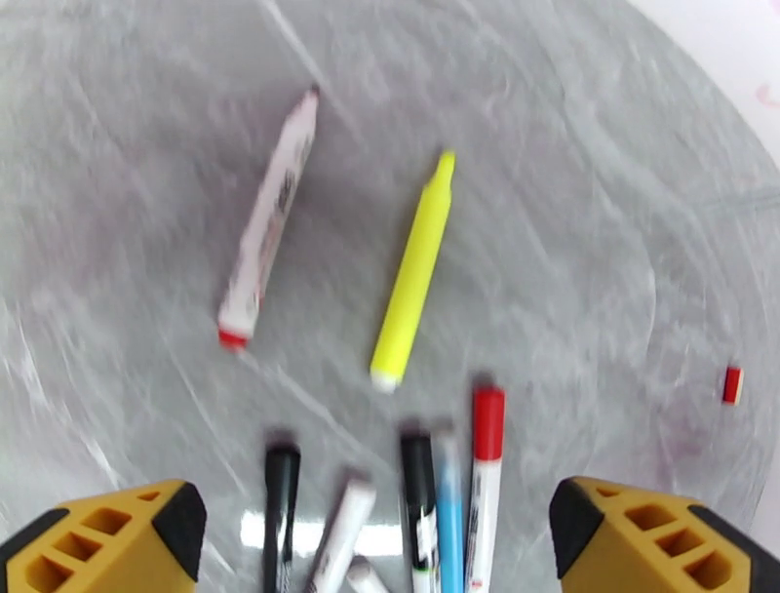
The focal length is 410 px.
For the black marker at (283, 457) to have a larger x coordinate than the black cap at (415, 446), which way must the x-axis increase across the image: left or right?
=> left
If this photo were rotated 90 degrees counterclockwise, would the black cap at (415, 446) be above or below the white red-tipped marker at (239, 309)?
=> above
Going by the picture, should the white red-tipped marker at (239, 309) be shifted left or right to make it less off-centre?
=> right
